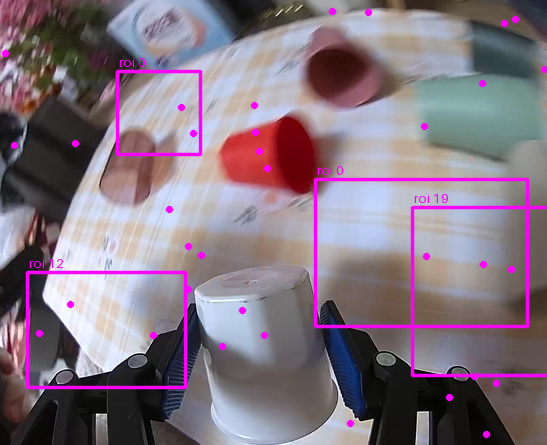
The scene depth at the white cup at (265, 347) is 8.4 cm.
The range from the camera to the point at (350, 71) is 24.4 cm.
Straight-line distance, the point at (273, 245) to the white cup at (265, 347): 13.2 cm.
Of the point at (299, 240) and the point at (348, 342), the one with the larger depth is the point at (299, 240).
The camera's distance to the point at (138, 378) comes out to 5.8 cm.
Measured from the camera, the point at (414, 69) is 23.2 cm away.
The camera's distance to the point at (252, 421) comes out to 8.0 cm.
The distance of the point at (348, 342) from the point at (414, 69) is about 30.0 cm.
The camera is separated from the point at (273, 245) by 21.4 cm.
